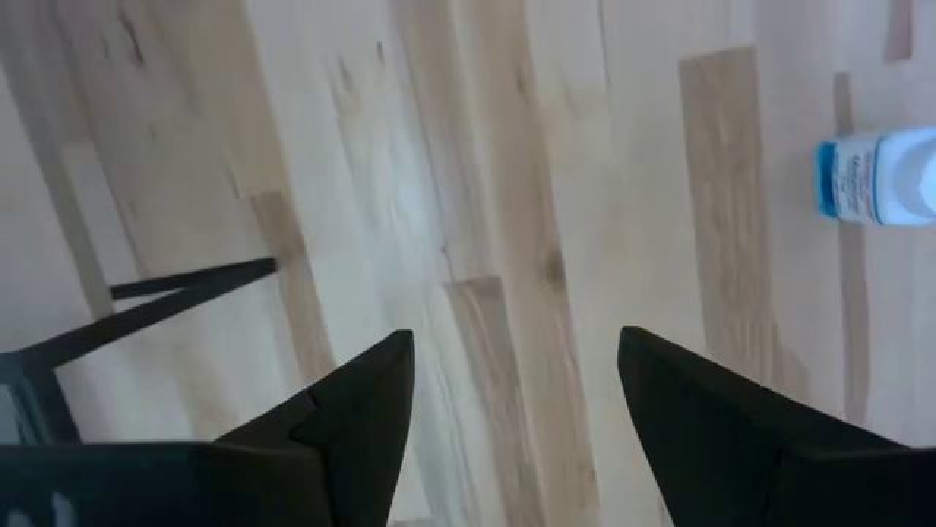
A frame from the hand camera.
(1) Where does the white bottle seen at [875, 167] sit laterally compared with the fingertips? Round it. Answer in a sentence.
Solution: For the fingers to line up with the white bottle seen at [875, 167], the hand should shift 8 inches to the right.
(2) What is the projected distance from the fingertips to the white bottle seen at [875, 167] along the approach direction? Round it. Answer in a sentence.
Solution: The forward distance from the fingertips along the approach axis to the white bottle seen at [875, 167] is 6 inches.
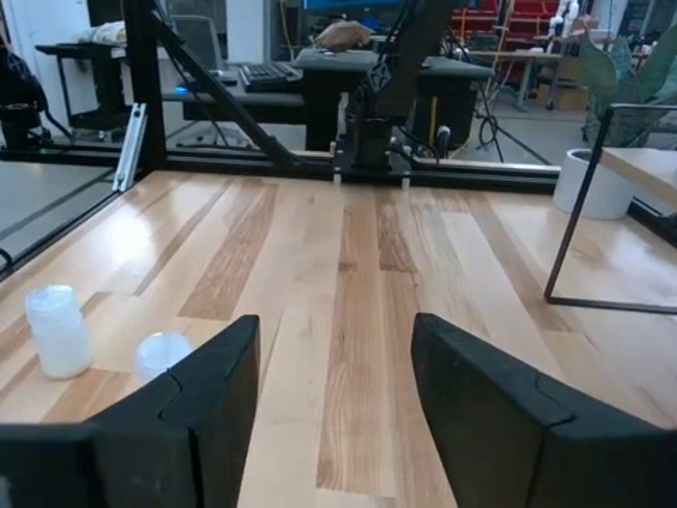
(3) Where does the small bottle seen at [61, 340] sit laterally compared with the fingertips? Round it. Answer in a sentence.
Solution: For the fingers to line up with the small bottle seen at [61, 340], the hand should shift 7 inches to the left.
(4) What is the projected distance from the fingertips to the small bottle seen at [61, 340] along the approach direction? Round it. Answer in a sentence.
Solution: The forward distance from the fingertips along the approach axis to the small bottle seen at [61, 340] is 7 inches.
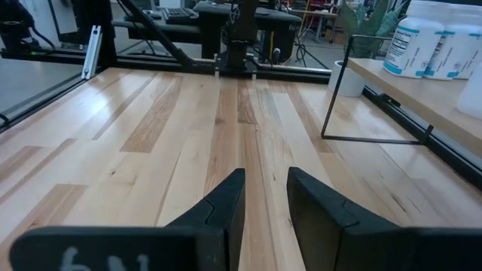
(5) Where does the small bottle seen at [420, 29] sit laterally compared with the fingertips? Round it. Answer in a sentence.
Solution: For the fingers to line up with the small bottle seen at [420, 29], the hand should shift 8 inches to the right.
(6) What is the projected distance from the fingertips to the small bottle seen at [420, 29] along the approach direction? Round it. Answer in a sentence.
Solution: The forward distance from the fingertips along the approach axis to the small bottle seen at [420, 29] is 8 inches.
